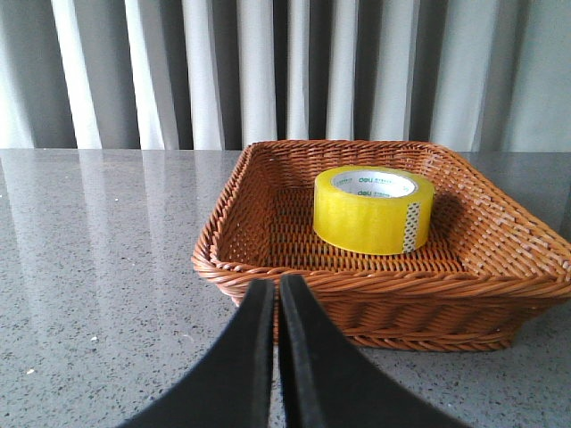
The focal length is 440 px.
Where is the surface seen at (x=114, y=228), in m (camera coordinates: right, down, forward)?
(-0.184, 0.037, 0.472)

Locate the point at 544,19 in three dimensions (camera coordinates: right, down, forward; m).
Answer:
(0.412, -0.279, 0.701)

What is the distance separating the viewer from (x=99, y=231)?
46.5cm

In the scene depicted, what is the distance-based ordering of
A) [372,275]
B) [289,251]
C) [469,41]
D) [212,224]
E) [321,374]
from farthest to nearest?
[469,41], [289,251], [212,224], [372,275], [321,374]

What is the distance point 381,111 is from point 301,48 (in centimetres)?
17.1

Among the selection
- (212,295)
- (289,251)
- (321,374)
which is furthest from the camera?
(289,251)

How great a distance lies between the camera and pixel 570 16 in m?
0.699

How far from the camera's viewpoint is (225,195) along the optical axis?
37.6cm

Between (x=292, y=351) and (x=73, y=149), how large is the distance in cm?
81.3

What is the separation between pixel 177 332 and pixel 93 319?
0.067 meters

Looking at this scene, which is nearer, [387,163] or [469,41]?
[387,163]

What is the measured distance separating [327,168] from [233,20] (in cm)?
35.4

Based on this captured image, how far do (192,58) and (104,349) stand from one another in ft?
1.800

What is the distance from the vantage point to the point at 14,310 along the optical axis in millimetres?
335

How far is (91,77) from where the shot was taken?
73.6cm

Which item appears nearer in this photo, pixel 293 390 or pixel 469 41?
pixel 293 390

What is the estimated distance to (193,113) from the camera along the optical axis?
2.520 feet

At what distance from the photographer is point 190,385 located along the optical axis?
0.218ft

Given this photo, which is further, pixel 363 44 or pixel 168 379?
pixel 363 44

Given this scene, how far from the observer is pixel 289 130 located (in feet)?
2.549

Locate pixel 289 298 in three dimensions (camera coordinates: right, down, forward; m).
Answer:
(0.001, 0.023, 0.097)

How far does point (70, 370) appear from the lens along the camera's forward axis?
27.6 centimetres

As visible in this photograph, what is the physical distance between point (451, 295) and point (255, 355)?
0.194 m
